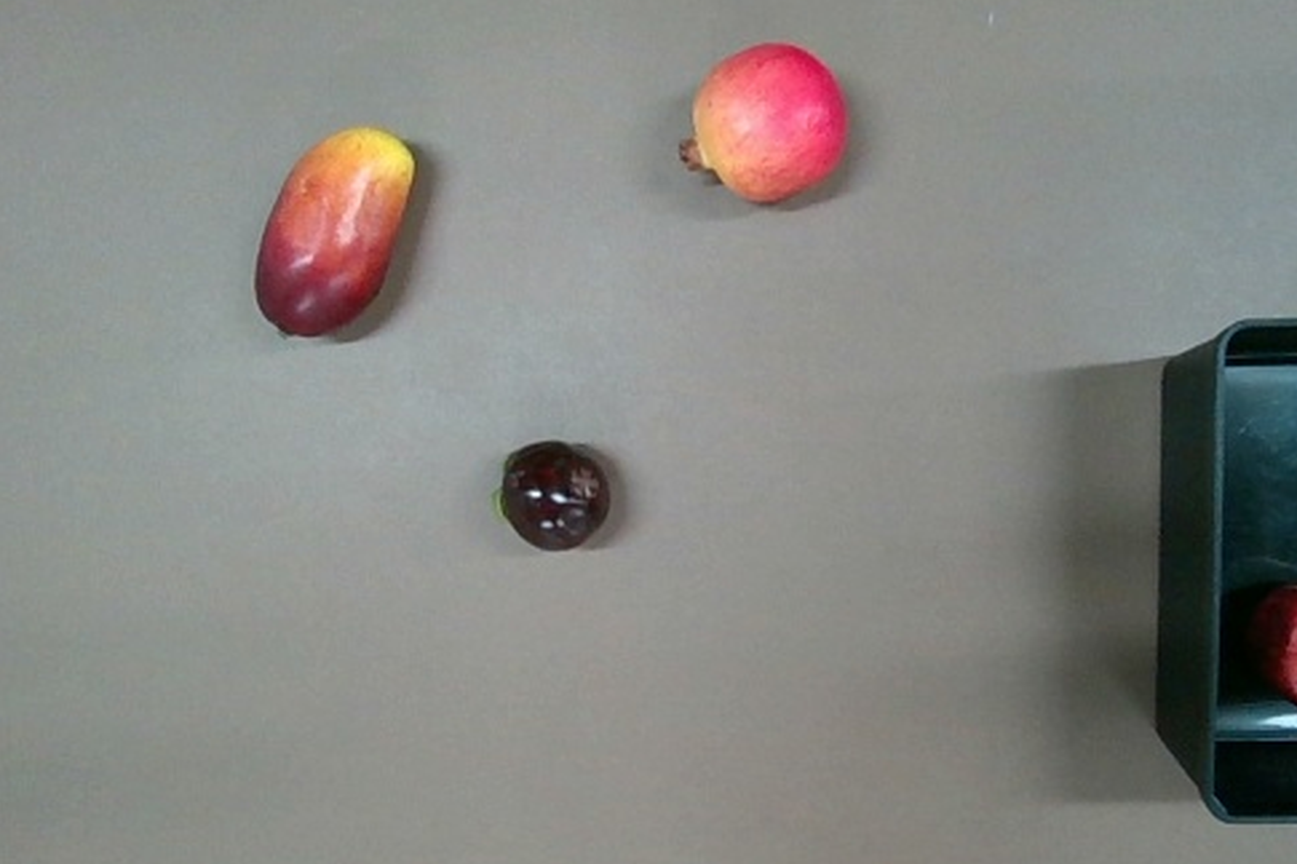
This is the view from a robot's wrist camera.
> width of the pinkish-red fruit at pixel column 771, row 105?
7.9 centimeters.
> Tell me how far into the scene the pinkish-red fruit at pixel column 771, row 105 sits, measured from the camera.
50.7 centimeters.
